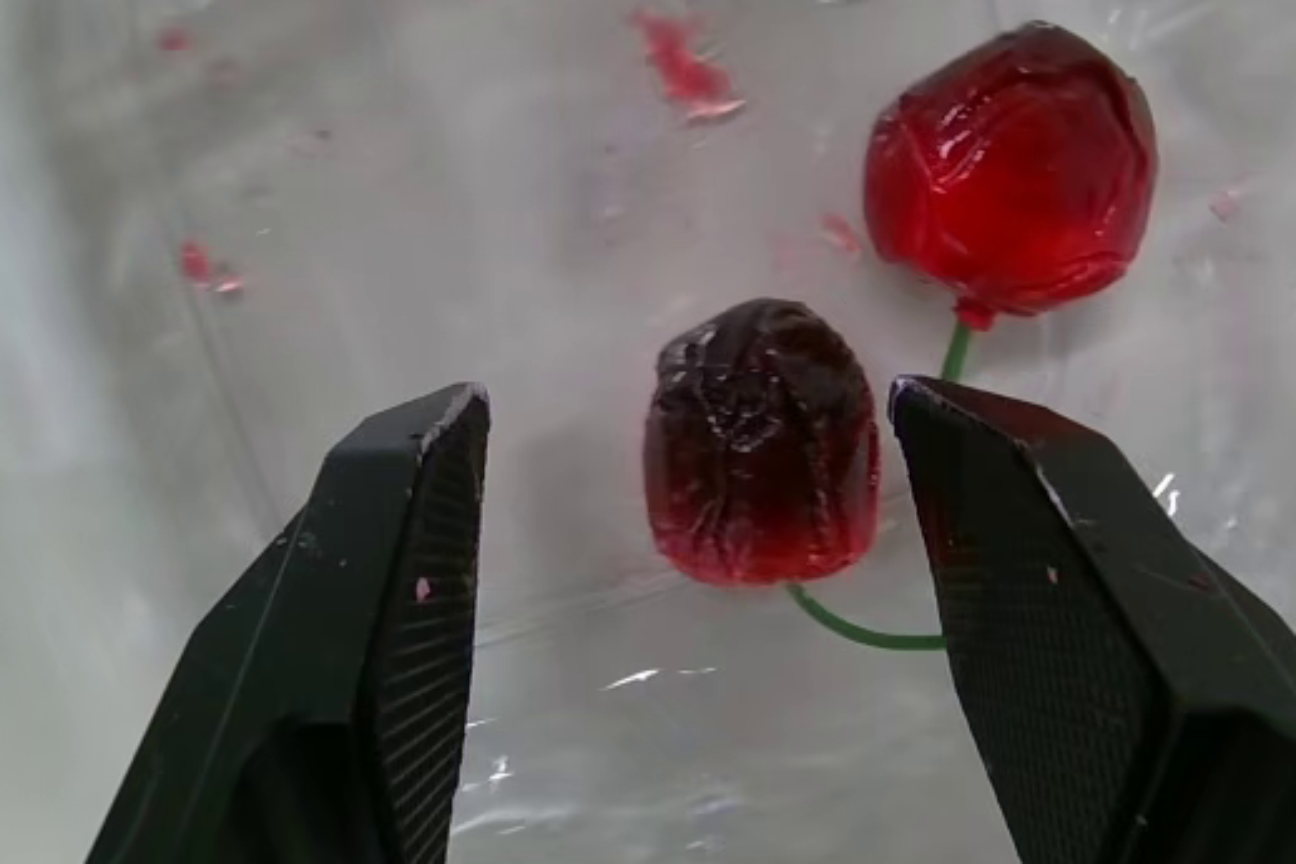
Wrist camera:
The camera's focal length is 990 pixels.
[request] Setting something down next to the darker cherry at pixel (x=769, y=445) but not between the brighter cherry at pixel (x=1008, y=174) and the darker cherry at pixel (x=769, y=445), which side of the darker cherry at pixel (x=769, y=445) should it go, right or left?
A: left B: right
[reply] A
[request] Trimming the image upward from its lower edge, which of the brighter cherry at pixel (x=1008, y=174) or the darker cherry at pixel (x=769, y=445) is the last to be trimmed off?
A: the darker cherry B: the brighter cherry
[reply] B
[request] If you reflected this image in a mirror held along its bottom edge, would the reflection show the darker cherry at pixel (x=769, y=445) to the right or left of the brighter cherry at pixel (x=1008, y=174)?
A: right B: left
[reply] B
